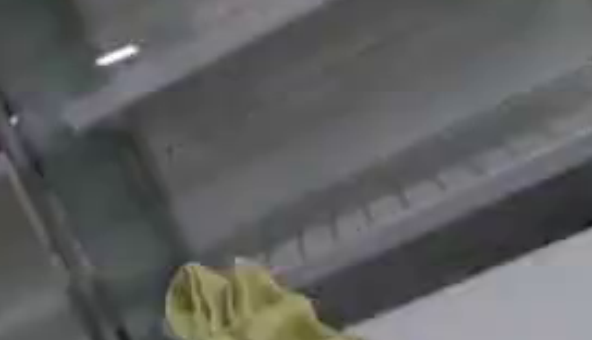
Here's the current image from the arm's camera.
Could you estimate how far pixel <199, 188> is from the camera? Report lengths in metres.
1.42 m
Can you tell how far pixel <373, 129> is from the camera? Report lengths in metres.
1.41 m
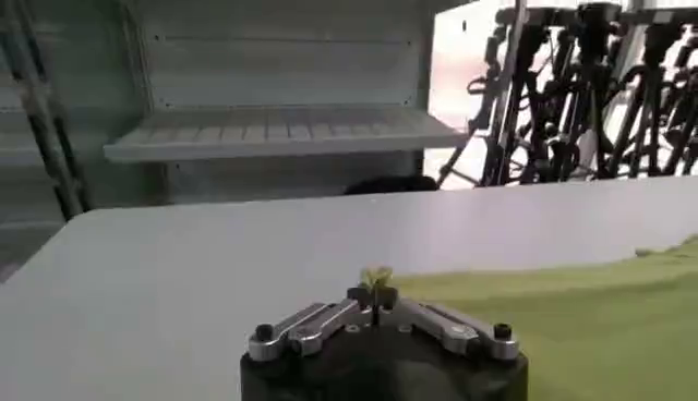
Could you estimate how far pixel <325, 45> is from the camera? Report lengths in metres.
1.14 m
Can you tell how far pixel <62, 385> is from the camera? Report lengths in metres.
0.21 m
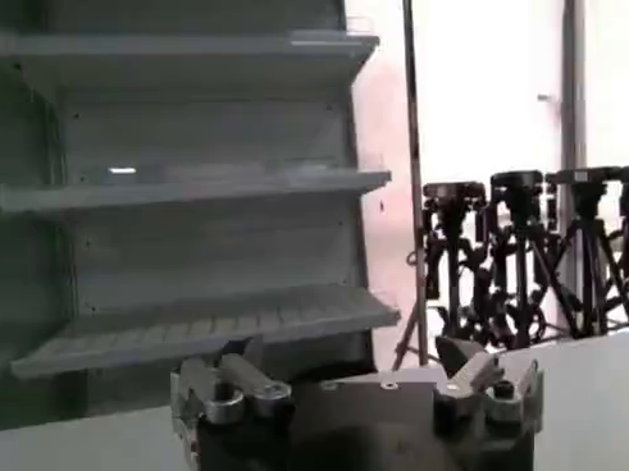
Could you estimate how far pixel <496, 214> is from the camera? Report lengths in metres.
1.26 m
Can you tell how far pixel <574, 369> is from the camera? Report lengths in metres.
0.55 m
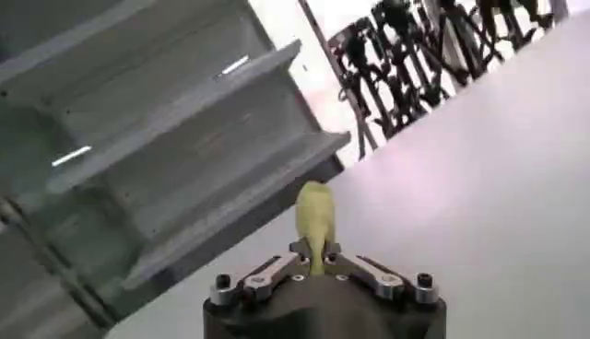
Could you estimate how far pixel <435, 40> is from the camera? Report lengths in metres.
1.48 m
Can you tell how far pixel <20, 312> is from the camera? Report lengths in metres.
1.18 m
